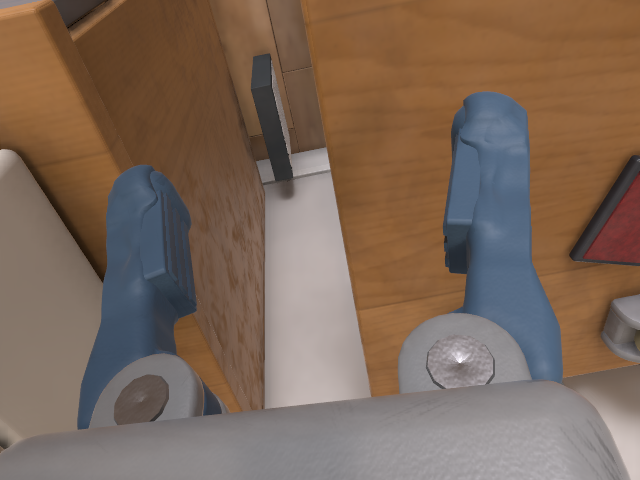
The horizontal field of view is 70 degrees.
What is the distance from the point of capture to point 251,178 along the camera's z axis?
0.866m

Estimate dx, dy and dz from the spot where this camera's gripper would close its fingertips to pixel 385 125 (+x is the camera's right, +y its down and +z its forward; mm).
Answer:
(47, -58, 188)

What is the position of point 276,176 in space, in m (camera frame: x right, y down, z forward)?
(-0.090, -0.131, 0.937)

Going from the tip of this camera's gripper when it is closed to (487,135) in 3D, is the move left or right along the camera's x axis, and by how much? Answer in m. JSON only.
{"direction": "right", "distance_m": 0.038}

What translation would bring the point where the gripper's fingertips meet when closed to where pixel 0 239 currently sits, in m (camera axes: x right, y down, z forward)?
(-0.166, 0.020, 0.117)

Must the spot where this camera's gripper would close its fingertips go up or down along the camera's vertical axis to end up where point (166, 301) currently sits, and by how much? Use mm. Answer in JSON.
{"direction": "down", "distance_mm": 34}

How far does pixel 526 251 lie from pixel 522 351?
0.019 metres

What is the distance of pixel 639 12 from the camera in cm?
27.9

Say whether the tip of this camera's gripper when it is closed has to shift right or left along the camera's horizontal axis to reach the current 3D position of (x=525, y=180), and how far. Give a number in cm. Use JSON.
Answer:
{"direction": "right", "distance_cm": 4.3}

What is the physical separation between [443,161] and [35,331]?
28.2 centimetres

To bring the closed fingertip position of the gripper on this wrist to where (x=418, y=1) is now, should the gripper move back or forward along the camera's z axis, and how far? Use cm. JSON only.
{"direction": "forward", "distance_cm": 14.2}

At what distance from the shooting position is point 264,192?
3.326 ft

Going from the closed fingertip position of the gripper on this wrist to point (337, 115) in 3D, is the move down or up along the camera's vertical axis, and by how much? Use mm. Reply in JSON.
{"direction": "up", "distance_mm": 62}

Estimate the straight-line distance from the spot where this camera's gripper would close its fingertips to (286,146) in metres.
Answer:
0.811

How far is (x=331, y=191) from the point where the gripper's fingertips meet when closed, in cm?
87.4

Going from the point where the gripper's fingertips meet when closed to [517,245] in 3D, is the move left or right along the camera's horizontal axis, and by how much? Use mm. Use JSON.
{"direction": "right", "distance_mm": 37}

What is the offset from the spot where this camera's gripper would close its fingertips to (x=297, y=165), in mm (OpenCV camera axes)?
(-51, -157, 958)

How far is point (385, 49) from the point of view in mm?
278

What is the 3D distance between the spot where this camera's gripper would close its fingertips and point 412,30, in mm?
194

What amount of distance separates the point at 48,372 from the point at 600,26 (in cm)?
38.9
